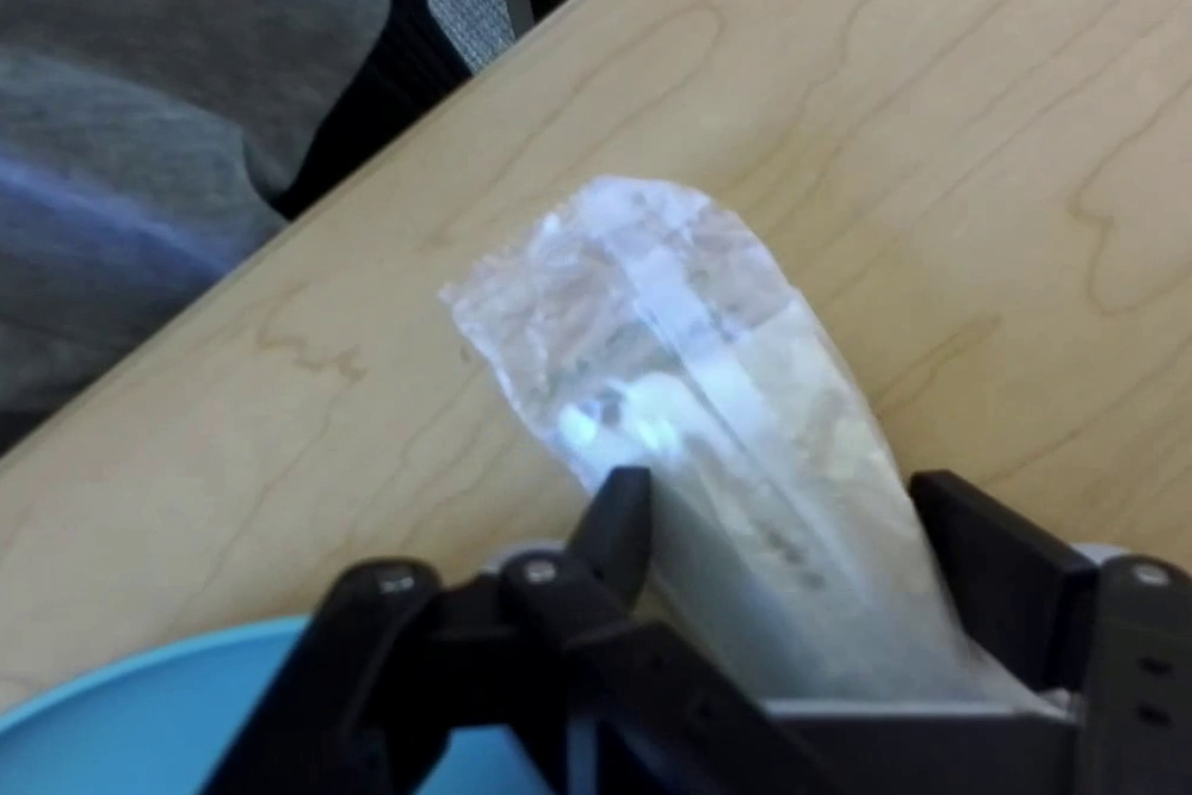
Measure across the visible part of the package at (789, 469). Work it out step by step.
Physical size ≈ 4.6 cm
Opposite edges: (661, 559), (871, 412)
Size in the image = √((871 − 661)² + (559 − 412)²) = 256 px
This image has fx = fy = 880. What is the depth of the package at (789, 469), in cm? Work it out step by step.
Distance = focal length × physical size / size in the image = 880 × 4.6 / 256 = 15.8 cm
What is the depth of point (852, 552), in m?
0.149
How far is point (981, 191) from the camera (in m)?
0.176
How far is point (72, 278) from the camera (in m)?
0.176
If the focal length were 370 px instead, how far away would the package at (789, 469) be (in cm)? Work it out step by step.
Distance = focal length × physical size / size in the image = 370 × 4.6 / 256 = 6.6 cm
